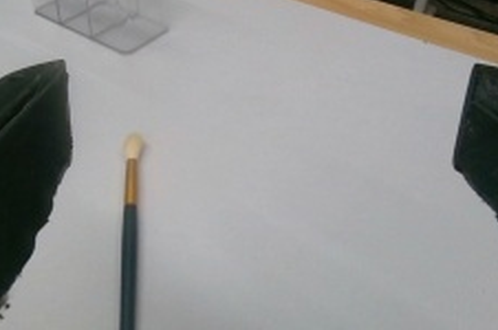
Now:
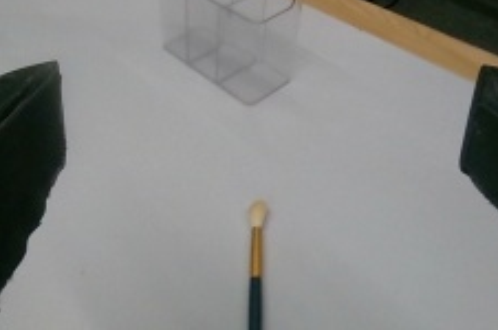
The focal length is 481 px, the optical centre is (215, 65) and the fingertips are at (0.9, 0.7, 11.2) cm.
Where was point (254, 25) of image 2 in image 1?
out of view
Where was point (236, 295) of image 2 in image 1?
[110, 223]
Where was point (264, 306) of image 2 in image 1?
[140, 232]
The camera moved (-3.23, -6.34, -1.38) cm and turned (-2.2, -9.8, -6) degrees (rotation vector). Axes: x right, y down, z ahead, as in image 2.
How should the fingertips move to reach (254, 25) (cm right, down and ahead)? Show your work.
Same point in image 1: out of view, so can't triangulate
Estimated depth ≈ 37.2 cm
Right of the camera = (x - centre x) · depth / focal length = (254 - 215) · 37.2 / 481 = 3.0 cm
Down from the camera = (y - centre y) · depth / focal length = (25 - 65) · 37.2 / 481 = -3.1 cm
Offset = (right, down, depth) - fingertips = (3.0, -3.1, 37.2) - (0.9, 0.7, 11.2) = (2.1, -3.8, 26.0) cm
Between the fingers? no
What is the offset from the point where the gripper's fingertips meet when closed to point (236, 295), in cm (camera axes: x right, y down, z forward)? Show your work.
Same point in image 1: (110, 223)
Lens distortion: small
Corrected for the turn = (110, 223) rotated by (2.2, 9.8, 6) degrees = (180, 192)
Parallax in y = 192 - 295 = -103 px
Pixels from centre = 192 - 65 = 127 px
Depth = (focal length · move down - pixels from centre · move ahead) / parallax = (481 · (-6.34) - 127 · (-1.38)) / (-103) = (-3049.54 - (-175.26)) / (-103) = -2874.28 / (-103) = 27.9 cm
Right of the camera = (x - centre x) · depth / focal length = (236 - 215) · 27.9 / 481 = 1.2 cm
Down from the camera = (y - centre y) · depth / focal length = (295 - 65) · 27.9 / 481 = 13.3 cm
Offset = (right, down, depth) - fingertips = (1.2, 13.3, 27.9) - (0.9, 0.7, 11.2) = (0.3, 12.6, 16.7) cm
Between the fingers? no
